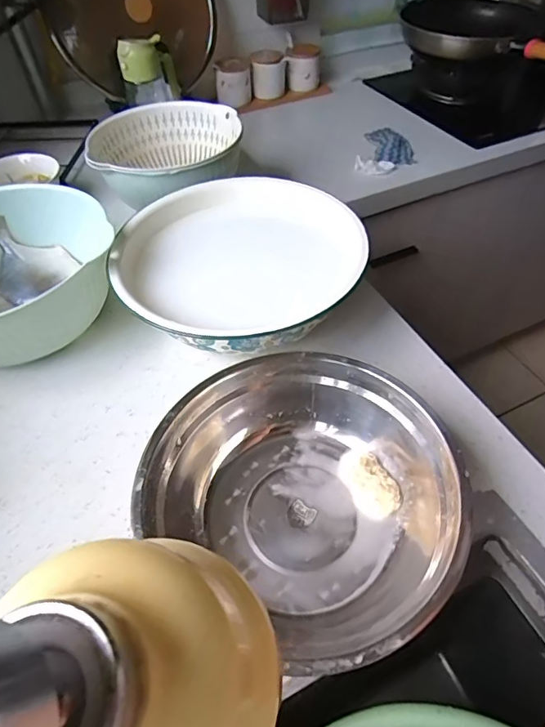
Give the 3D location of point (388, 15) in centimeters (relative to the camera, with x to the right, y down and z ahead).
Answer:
(30.3, -90.3, 120.3)

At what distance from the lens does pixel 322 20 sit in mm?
1139

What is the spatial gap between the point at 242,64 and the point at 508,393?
1244 mm

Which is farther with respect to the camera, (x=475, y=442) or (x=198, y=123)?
(x=198, y=123)

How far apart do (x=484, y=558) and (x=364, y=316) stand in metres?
0.289

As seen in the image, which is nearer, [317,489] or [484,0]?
[317,489]

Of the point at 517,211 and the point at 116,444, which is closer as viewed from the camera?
the point at 116,444

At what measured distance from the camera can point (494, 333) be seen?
155.3cm

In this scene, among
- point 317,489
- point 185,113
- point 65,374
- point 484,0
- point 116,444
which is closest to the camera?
point 317,489

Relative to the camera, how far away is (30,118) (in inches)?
38.53

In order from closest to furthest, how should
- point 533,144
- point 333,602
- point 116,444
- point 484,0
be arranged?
point 333,602 → point 116,444 → point 533,144 → point 484,0

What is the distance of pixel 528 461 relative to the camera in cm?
43.9

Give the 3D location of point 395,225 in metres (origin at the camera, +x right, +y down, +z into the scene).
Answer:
(0.269, -0.300, 1.017)

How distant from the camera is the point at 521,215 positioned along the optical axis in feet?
3.799

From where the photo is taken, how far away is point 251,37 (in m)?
1.067

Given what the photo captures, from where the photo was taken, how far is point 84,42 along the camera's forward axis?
1.048 m

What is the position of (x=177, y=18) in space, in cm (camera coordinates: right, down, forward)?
(-19.0, -69.8, 95.4)

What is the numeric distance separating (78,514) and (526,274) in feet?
4.544

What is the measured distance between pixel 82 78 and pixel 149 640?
1125 mm

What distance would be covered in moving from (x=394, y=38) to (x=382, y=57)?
5.1cm

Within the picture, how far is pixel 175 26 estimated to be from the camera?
961 mm

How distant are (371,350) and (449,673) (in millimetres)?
353

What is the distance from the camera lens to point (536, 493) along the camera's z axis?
420mm
